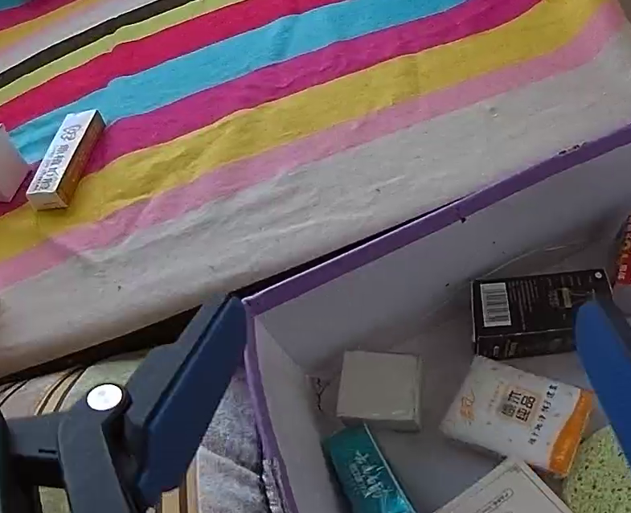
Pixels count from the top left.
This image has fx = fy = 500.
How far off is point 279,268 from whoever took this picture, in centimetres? about 23.4 cm
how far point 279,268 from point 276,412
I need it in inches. about 2.6 in
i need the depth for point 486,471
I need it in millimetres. about 247 mm
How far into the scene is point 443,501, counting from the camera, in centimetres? about 24.4 cm
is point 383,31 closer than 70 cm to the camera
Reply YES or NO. YES
